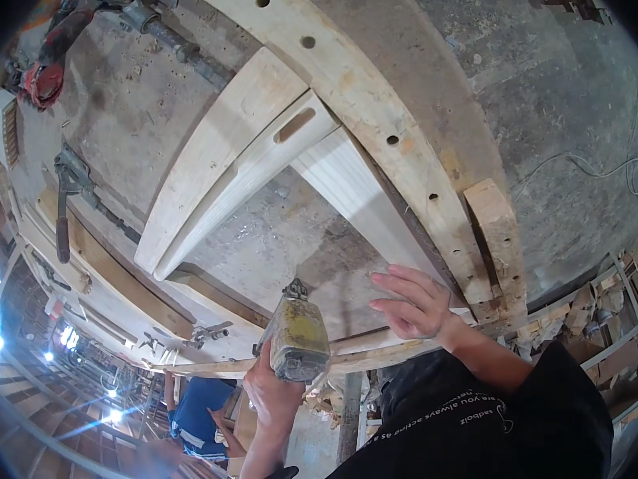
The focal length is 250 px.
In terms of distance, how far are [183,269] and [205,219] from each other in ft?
0.72

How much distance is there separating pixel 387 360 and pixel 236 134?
0.54m

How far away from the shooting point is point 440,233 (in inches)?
8.82

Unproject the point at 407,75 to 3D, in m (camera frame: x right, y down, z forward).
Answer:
(0.073, -0.139, 0.161)

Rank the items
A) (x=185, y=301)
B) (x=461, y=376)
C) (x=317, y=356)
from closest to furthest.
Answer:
1. (x=317, y=356)
2. (x=461, y=376)
3. (x=185, y=301)

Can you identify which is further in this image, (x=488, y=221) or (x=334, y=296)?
(x=334, y=296)

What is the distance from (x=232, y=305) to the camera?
45.6cm

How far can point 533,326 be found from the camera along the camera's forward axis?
1457 mm

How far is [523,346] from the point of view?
1562 millimetres

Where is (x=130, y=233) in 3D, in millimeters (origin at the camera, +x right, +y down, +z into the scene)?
(-308, -13, 312)

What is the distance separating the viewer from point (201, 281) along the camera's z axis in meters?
0.43

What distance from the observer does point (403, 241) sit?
0.26 meters

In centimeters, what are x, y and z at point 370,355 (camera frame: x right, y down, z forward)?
(12.1, 26.7, 51.4)

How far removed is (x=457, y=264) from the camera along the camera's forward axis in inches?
9.98

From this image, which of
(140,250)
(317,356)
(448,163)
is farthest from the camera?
(140,250)

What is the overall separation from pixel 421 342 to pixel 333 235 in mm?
321

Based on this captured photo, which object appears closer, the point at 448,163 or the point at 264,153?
the point at 264,153

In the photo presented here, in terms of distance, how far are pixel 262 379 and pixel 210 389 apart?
1.28 m

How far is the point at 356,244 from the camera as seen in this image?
12.45 inches

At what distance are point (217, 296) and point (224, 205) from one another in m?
0.28

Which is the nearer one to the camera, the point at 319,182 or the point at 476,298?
the point at 319,182

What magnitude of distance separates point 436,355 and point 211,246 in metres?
0.49

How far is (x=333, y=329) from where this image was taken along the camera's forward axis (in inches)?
20.12
